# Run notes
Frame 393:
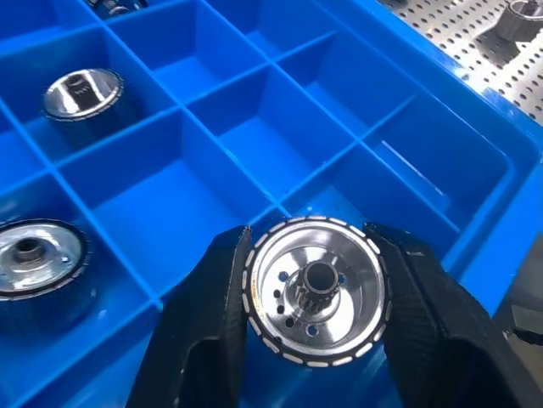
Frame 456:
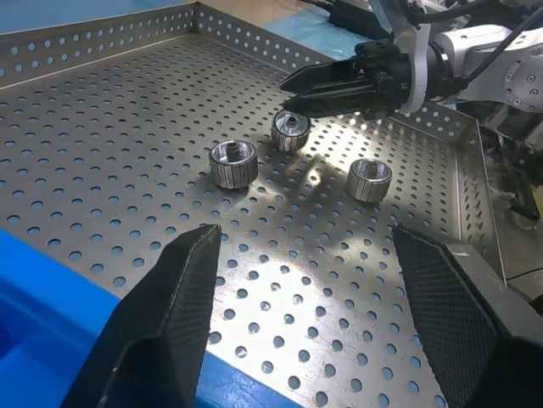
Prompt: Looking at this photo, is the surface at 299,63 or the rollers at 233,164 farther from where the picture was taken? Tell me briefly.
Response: The surface at 299,63, by depth.

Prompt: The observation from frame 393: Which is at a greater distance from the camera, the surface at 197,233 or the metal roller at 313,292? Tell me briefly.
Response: The surface at 197,233, by depth.

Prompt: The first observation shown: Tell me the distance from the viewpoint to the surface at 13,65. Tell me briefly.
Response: Its depth is about 134mm.

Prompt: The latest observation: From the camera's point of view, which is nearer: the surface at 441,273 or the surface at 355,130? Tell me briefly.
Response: The surface at 441,273 sits closer.

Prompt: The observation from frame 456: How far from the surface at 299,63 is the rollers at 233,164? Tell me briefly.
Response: roughly 275mm

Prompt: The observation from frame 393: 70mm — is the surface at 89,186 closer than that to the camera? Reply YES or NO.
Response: NO

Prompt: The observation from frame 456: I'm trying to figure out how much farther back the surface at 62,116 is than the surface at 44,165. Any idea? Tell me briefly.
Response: Depth difference is 44mm.

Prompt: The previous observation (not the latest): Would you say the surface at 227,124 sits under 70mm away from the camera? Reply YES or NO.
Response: NO

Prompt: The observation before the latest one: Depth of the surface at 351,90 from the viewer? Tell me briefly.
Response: 192mm, roughly.

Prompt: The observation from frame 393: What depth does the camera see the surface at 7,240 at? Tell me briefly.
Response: Depth: 110mm.

